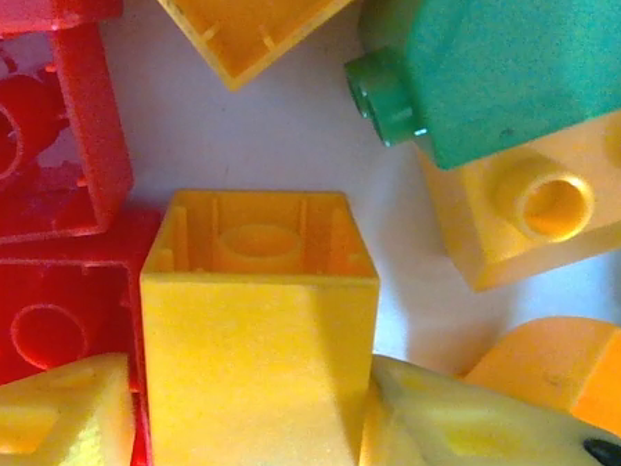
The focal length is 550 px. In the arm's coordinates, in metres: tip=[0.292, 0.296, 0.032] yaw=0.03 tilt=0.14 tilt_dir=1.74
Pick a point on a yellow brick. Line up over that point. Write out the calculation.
Yellow brick: pixel (260, 324)
Where the gripper would land: (245, 379)
Offset right in the image ≈ 0.003 m
Offset up in the image ≈ 0.021 m
Image right, in the arm's axes = (cos(yaw), sin(yaw)) = (cos(0.03), sin(0.03)) = (1.000, 0.030)
Image up, in the arm's axes = (-sin(yaw), cos(yaw)) = (-0.030, 1.000)
Move = offset right * image right + offset up * image up = 0.003 * (1.000, 0.030) + 0.021 * (-0.030, 1.000) = (0.002, 0.021) m
New position = tip + move = (0.292, 0.296) + (0.002, 0.021) = (0.294, 0.317) m
Length of the move = sqrt(0.002^2 + 0.021^2) = 0.021 m
Lined up already (within 0.02 m)? 0.021 >= 0.02, so no
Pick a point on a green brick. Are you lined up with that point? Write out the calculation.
Green brick: pixel (544, 6)
Where the gripper would land: (245, 379)
Offset right in the image ≈ 0.033 m
Offset up in the image ≈ 0.062 m
Image right, in the arm's axes = (cos(yaw), sin(yaw)) = (cos(0.03), sin(0.03)) = (1.000, 0.030)
Image up, in the arm's axes = (-sin(yaw), cos(yaw)) = (-0.030, 1.000)
Move = offset right * image right + offset up * image up = 0.033 * (1.000, 0.030) + 0.062 * (-0.030, 1.000) = (0.031, 0.063) m
New position = tip + move = (0.292, 0.296) + (0.031, 0.063) = (0.323, 0.359) m
Length of the move = sqrt(0.031^2 + 0.063^2) = 0.070 m
Lined up (within 0.02 m)? 0.070 >= 0.02, so no
